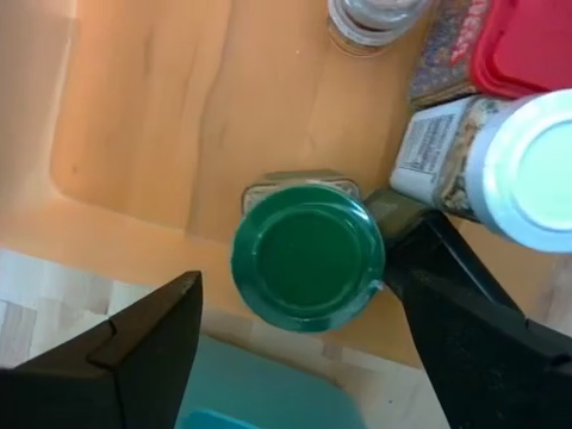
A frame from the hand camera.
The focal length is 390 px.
Prompt: Which side of the image would the green cap at (309, 250) move toward on its way to the container at (526, 165), the left or the right?
Response: right

Prompt: Pretend the robot grabs the container at (526, 165) and brings it to the jar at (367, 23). Does the gripper carry it left or right in the frame?
Response: left

Prompt: Is the width of the green cap at (309, 250) shorter than 6.5 centimeters? Yes or no?
Response: yes

Prompt: Does the jar have to move farther from or closer to the camera to get to the container at (526, 165)?
Response: closer

Prompt: Tell me if the jar is up or down from the container at (526, 165) in this photo.
Response: up

Prompt: Toward the container at (526, 165) in the image: is the green cap at (309, 250) moved up or down?
Response: up

